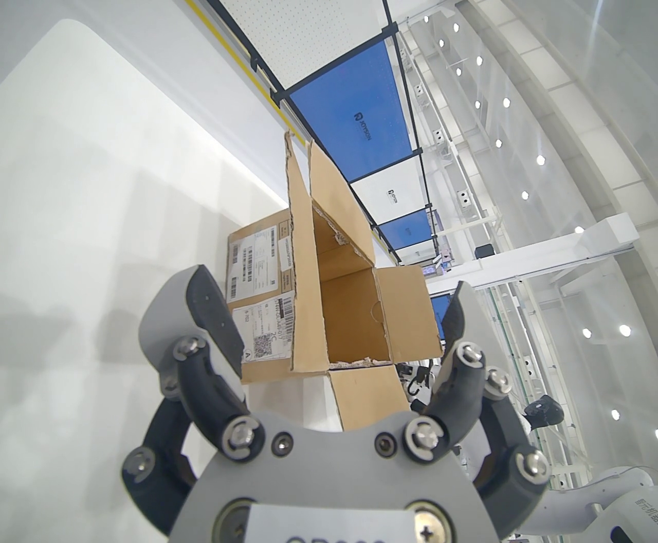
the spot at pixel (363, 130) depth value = 2561 mm
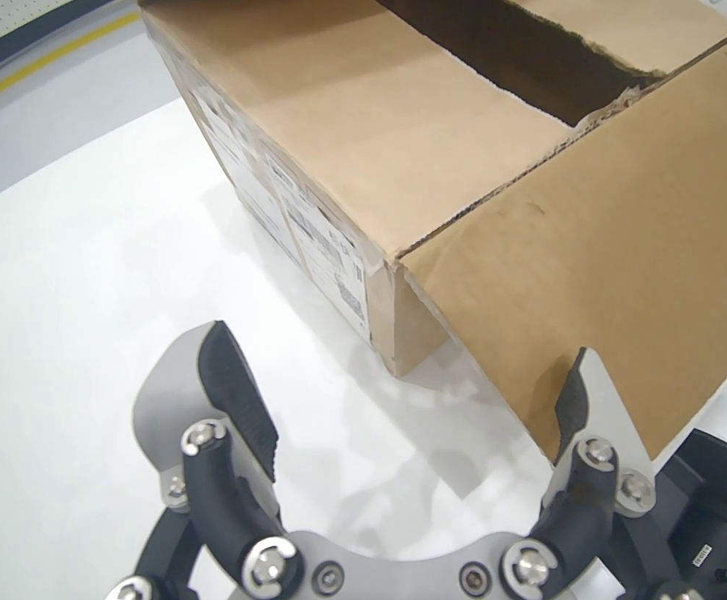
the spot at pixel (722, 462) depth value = 410 mm
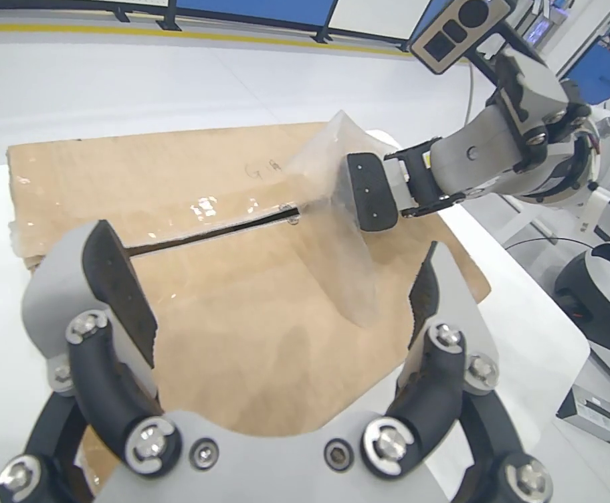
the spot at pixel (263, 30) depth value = 2449 mm
